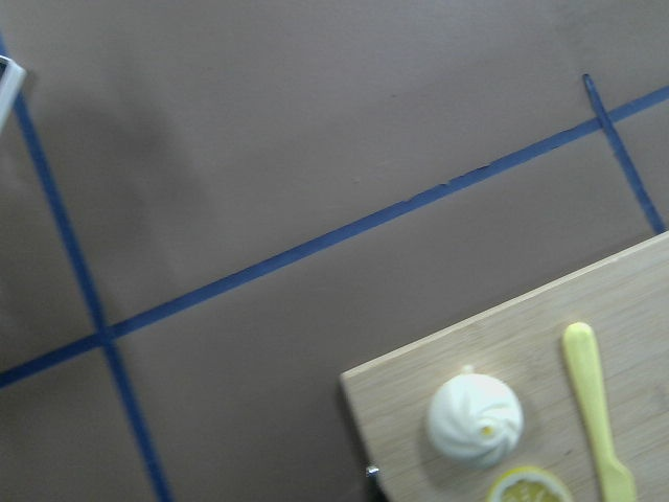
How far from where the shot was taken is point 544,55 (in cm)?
38.1

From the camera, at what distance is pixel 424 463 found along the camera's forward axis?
325 mm

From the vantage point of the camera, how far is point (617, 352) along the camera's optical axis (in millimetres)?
339

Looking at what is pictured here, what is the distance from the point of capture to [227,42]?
37.2cm

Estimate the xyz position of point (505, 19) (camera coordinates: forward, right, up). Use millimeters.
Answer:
(383, 135, 185)

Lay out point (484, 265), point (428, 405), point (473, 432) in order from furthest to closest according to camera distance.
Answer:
point (484, 265) → point (428, 405) → point (473, 432)

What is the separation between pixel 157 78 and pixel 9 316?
7.96 inches

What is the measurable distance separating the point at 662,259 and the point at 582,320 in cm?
7.7

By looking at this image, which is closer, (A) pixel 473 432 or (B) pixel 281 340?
(A) pixel 473 432

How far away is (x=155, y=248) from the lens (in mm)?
352

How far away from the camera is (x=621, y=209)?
0.370 metres

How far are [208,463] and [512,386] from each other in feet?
0.710

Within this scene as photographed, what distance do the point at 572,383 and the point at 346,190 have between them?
0.682 feet

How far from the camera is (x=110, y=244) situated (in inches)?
13.82

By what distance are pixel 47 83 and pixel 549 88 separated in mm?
383

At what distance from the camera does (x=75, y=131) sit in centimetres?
36.0

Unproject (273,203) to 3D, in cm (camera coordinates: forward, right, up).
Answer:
(35.9, -4.5, 3.7)

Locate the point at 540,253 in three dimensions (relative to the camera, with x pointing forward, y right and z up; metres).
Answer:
(0.363, 0.154, 0.000)

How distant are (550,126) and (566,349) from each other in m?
0.170

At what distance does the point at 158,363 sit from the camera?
343mm

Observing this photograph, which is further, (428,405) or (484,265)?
(484,265)

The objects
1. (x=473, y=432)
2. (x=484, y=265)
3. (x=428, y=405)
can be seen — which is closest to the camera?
(x=473, y=432)
